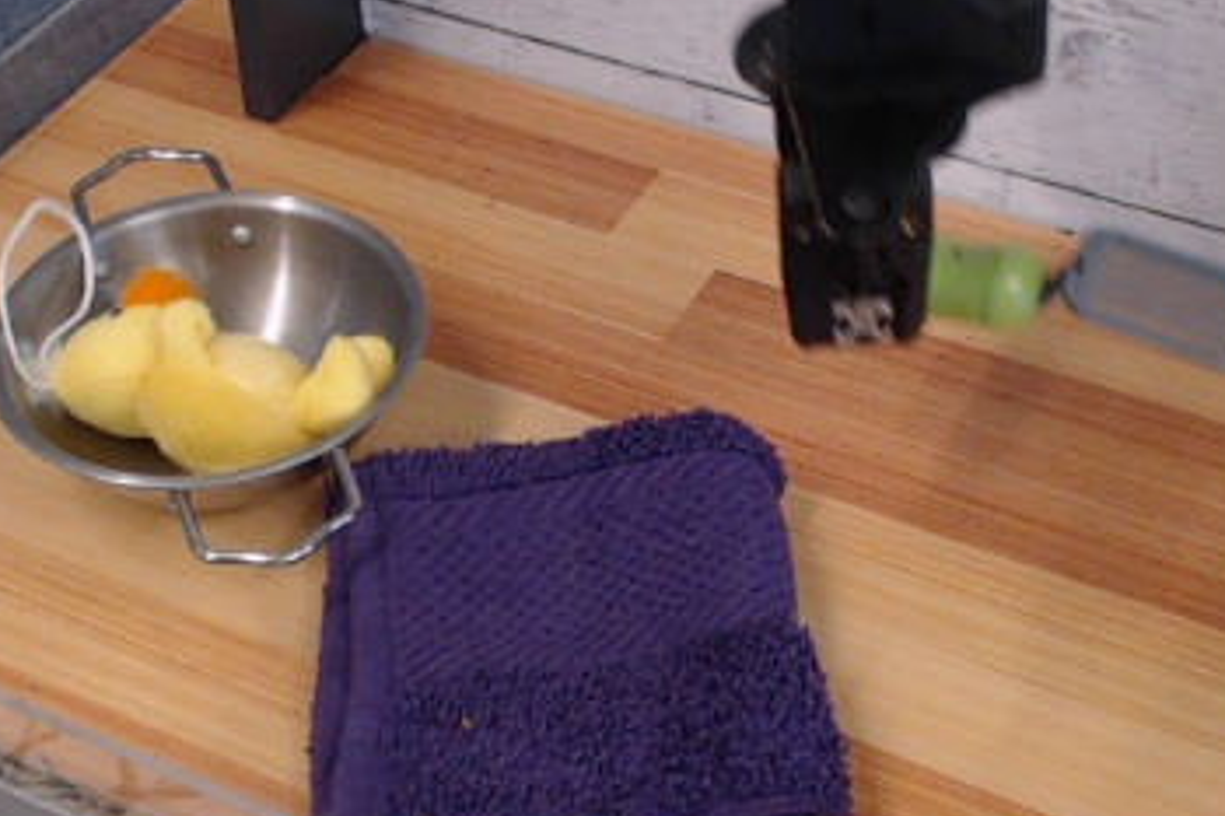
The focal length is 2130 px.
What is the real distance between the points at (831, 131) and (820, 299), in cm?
5.0
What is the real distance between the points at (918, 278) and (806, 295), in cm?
2.2
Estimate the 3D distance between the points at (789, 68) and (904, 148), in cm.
2.7
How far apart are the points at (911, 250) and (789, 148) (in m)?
0.051
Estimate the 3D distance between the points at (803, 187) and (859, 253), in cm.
2.6
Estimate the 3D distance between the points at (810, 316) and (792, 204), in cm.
3.2
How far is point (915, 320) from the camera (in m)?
0.421
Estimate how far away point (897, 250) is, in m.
0.400
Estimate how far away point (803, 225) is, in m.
0.394
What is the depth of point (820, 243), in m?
0.398
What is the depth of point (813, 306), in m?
0.414
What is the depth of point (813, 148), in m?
0.379
